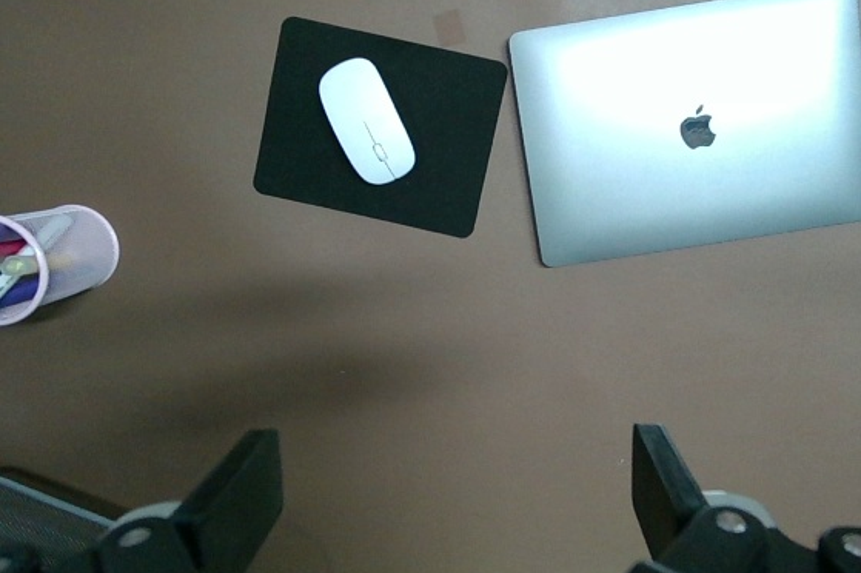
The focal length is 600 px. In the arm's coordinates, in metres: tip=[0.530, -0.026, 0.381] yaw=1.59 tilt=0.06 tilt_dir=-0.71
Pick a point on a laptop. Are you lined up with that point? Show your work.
Laptop: at (683, 127)
Spot straight below the gripper: (502, 228)
Offset right in the image ≈ 0.162 m
Offset up in the image ≈ 0.089 m
Image right, in the arm's axes = (cos(yaw), sin(yaw)) = (cos(1.59), sin(1.59)) = (-0.019, 1.000)
Image up, in the arm's axes = (-sin(yaw), cos(yaw)) = (-1.000, -0.019)
Move = offset right × image right + offset up × image up = 0.162 × (-0.019, 1.000) + 0.089 × (-1.000, -0.019) = (-0.092, 0.160) m
Goal = tip + move = (0.530, -0.026) + (-0.092, 0.160) = (0.438, 0.134) m
Distance to move = √((-0.092)² + 0.160²) = 0.185 m
Lined up (within 0.02 m)? 0.185 ≥ 0.02, so no
